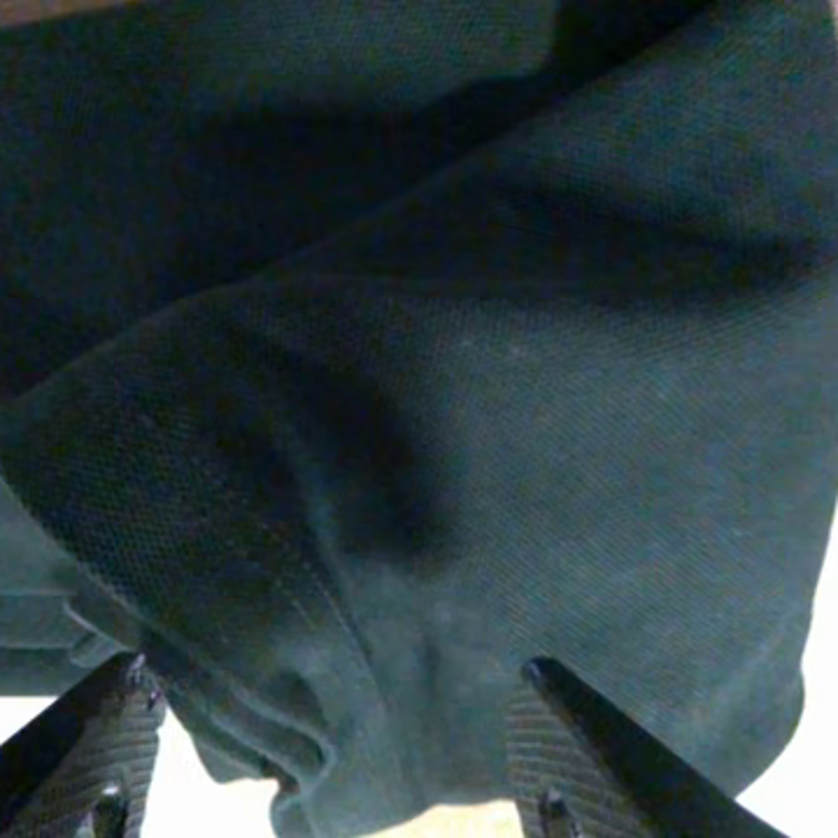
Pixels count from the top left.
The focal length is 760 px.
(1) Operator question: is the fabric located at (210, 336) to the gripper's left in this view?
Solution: Yes.
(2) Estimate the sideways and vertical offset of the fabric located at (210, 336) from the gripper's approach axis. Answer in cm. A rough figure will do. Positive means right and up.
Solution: [-2, 3]
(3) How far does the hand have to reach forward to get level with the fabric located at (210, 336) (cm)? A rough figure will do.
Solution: 4
